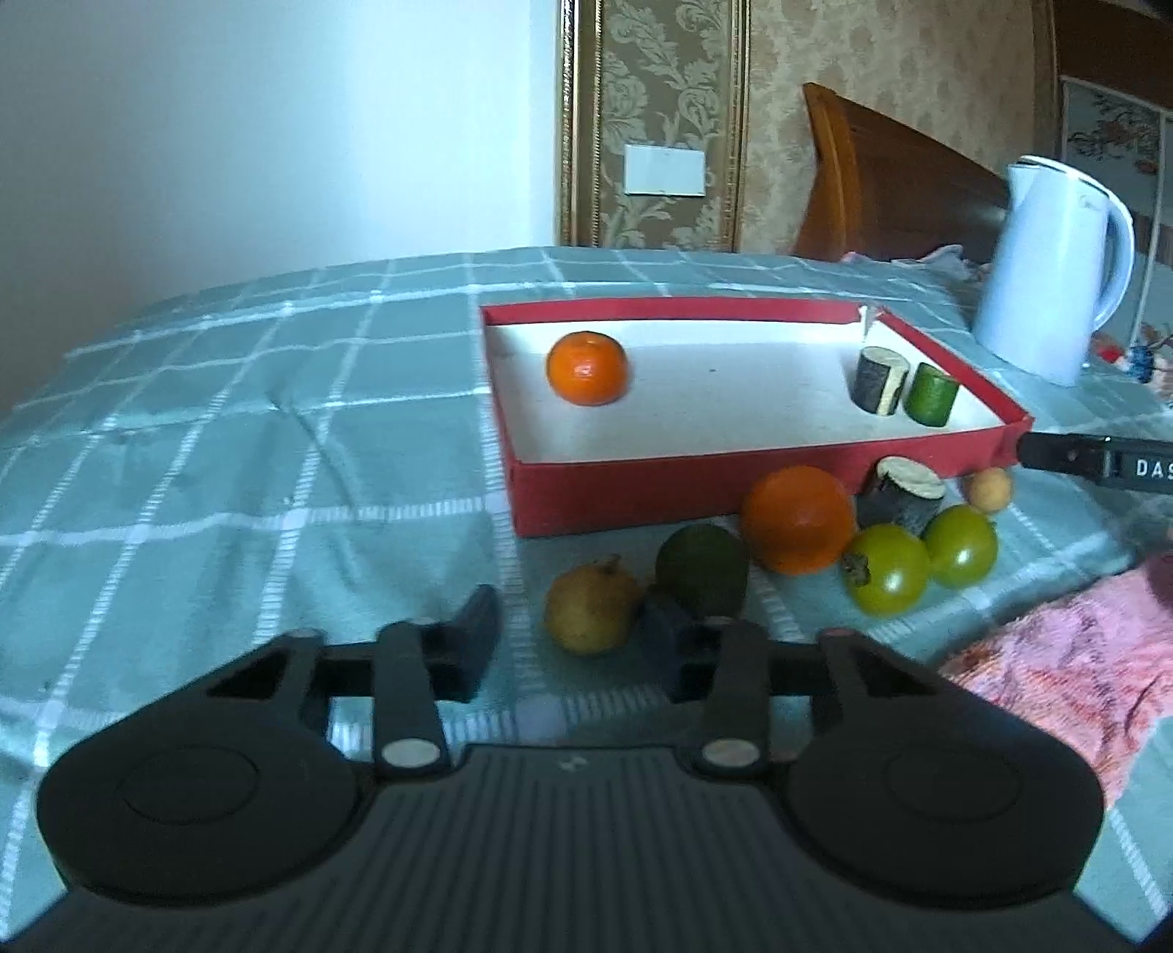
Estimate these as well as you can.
- If the dark avocado were mistakenly moved to exactly where the small tan fruit located at (990, 492) is, would it shift to the right or left?
- right
- To list the dark avocado after the dark cut cylinder located at (877, 382) when naming things across the image from one edge to the other, which edge, left or right, do you begin at?
- right
